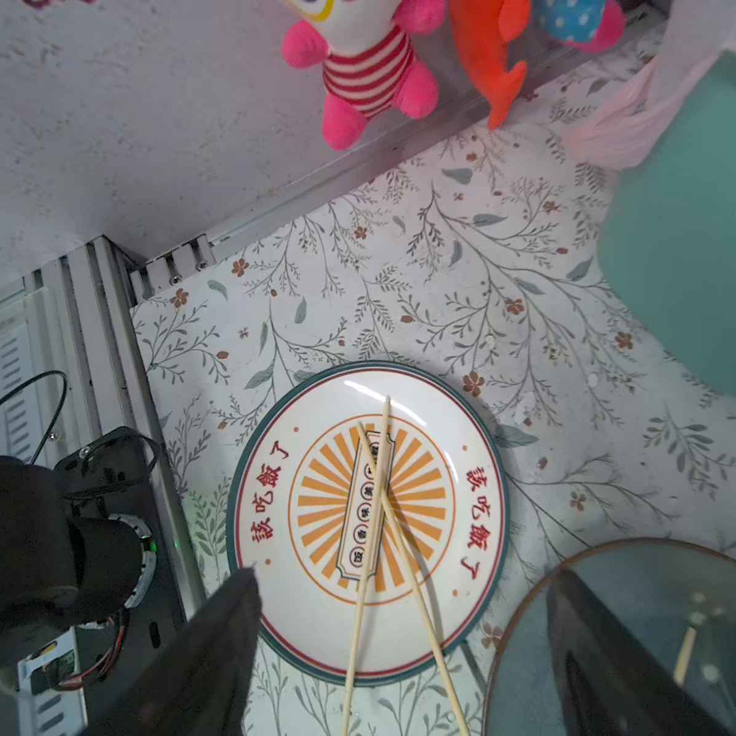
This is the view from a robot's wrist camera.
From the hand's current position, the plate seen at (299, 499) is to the left.
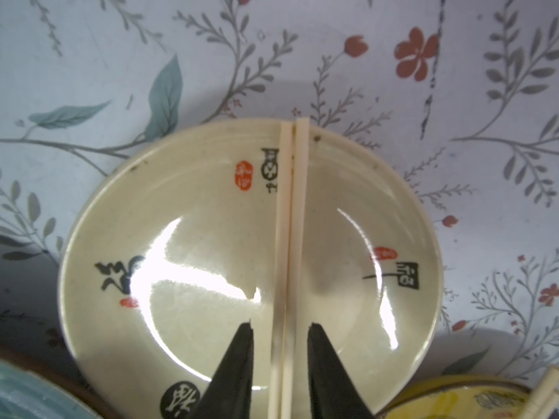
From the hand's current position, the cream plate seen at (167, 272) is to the left.
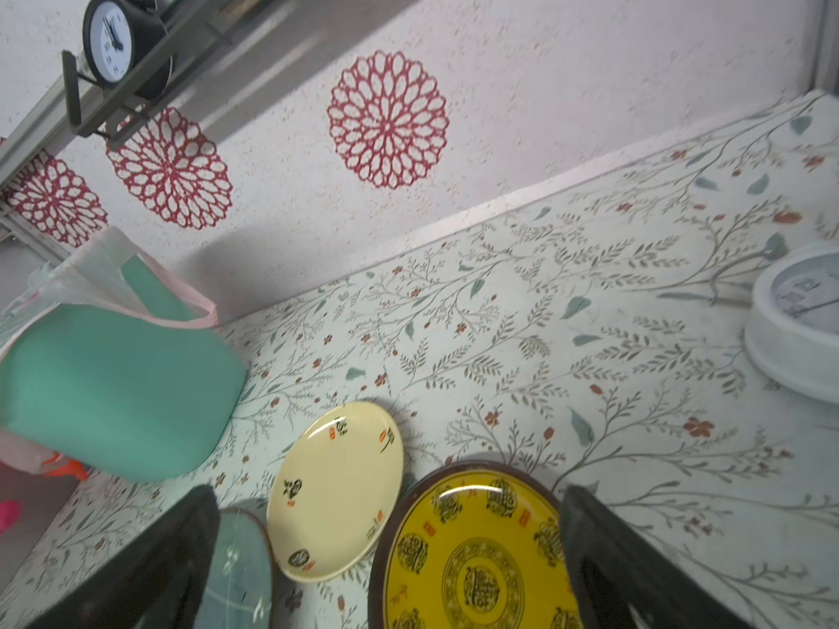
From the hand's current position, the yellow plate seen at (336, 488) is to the left.
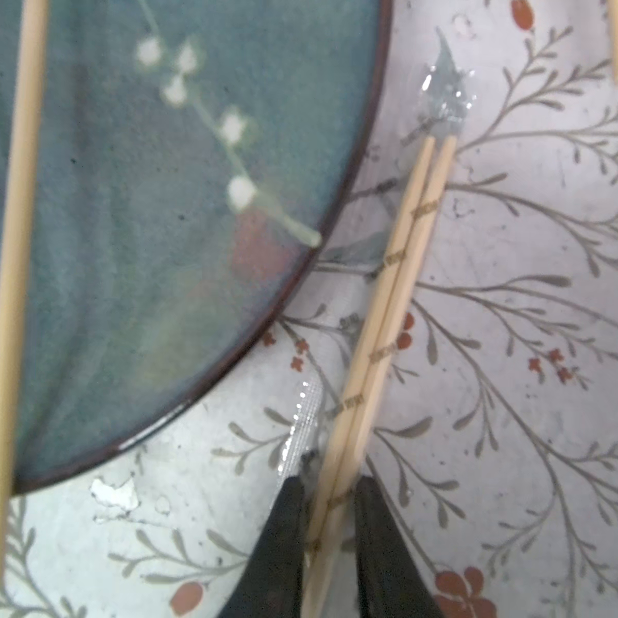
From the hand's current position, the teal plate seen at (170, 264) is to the left.
